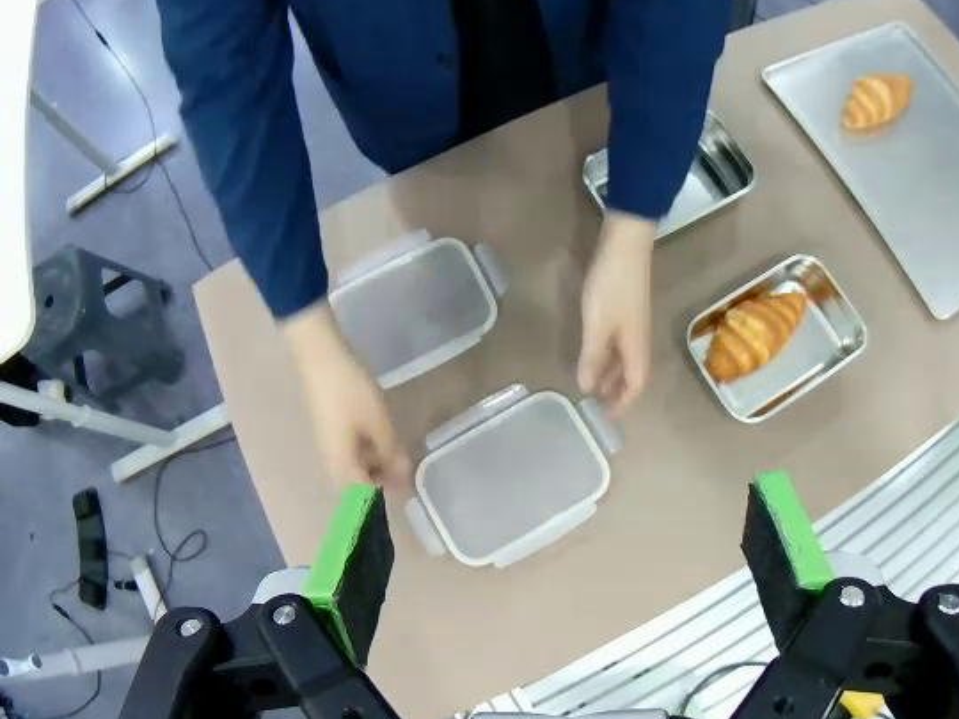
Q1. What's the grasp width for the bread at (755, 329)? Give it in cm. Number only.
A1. 6.9

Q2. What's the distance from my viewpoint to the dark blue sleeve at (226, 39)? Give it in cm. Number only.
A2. 45.4

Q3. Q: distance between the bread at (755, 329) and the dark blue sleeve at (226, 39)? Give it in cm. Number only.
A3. 58.1

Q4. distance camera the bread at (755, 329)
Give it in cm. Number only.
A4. 66.0

